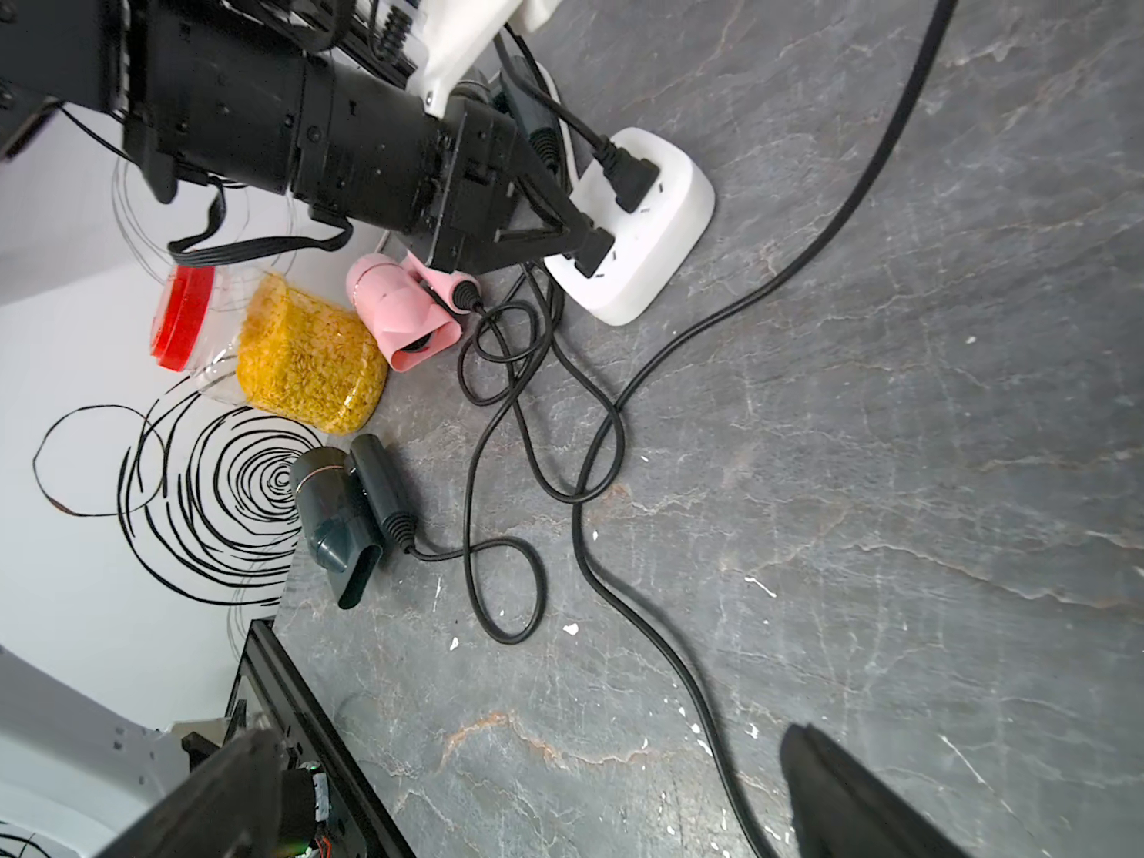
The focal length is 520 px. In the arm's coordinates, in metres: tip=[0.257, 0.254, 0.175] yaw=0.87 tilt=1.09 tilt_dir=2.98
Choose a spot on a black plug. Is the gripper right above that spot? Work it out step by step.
Black plug: pixel (632, 175)
Where the gripper would land: (833, 724)
Gap right in the picture ≈ -0.038 m
Gap up in the picture ≈ 0.270 m
Picture right, in the arm's axes = (cos(yaw), sin(yaw)) = (cos(0.87), sin(0.87)) = (0.645, 0.764)
Picture up, in the arm's axes = (-sin(yaw), cos(yaw)) = (-0.764, 0.645)
Move = gap right × picture right + gap up × picture up = -0.038 × (0.645, 0.764) + 0.270 × (-0.764, 0.645) = (-0.231, 0.145) m
Target = tip + move = (0.257, 0.254) + (-0.231, 0.145) = (0.026, 0.399) m
Distance to move = √((-0.231)² + 0.145²) = 0.273 m
Lined up (within 0.02 m)? 0.273 ≥ 0.02, so no
